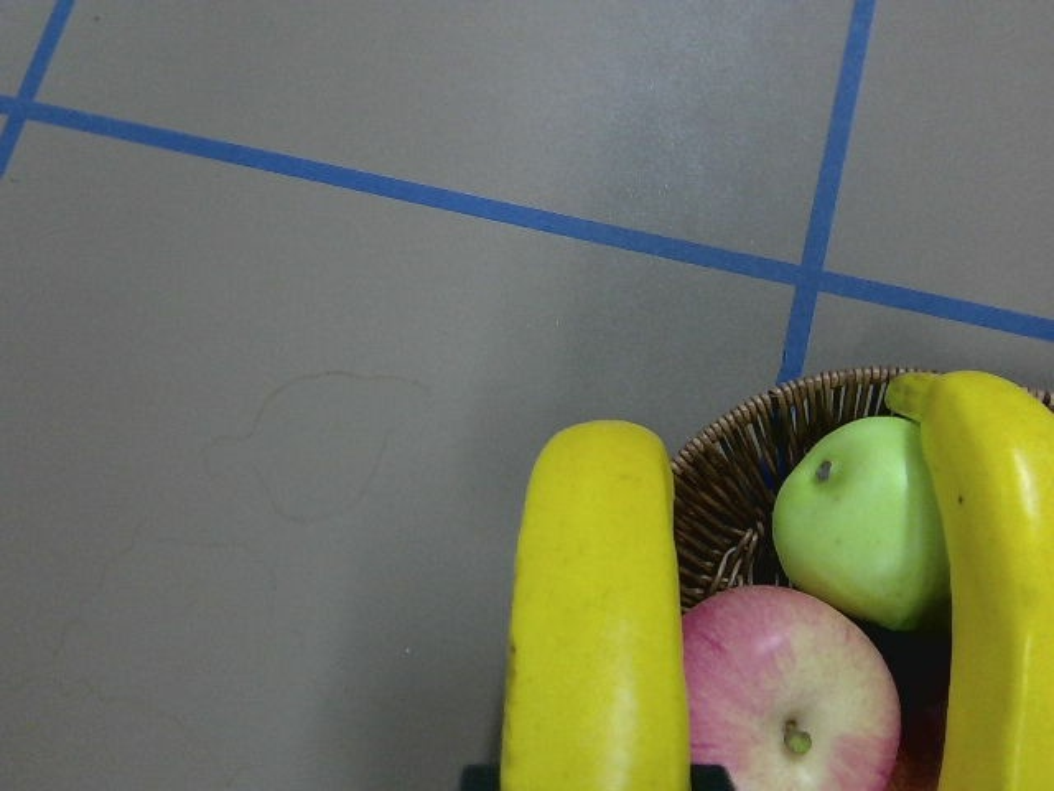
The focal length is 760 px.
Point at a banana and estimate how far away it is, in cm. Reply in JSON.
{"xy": [595, 684], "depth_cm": 14.4}
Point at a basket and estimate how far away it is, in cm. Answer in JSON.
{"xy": [730, 470], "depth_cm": 31.1}
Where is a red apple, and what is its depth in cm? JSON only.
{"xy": [792, 691], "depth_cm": 24.2}
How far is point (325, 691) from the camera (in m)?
0.33
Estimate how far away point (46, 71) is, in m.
0.39
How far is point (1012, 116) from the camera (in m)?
0.36
